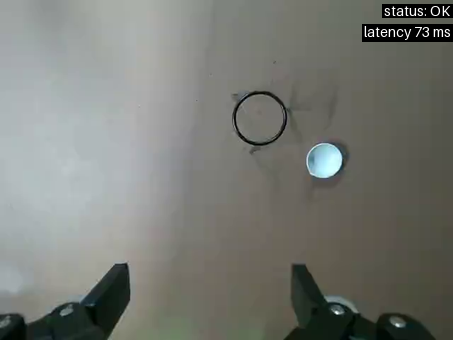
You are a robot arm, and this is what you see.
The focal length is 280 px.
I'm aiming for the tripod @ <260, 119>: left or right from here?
right

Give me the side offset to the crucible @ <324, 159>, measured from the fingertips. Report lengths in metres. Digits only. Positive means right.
0.195

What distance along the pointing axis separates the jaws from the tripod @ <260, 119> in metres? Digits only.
0.392

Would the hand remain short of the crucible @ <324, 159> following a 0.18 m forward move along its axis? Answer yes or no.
yes

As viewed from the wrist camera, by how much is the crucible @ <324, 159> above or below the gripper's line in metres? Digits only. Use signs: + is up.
0.034

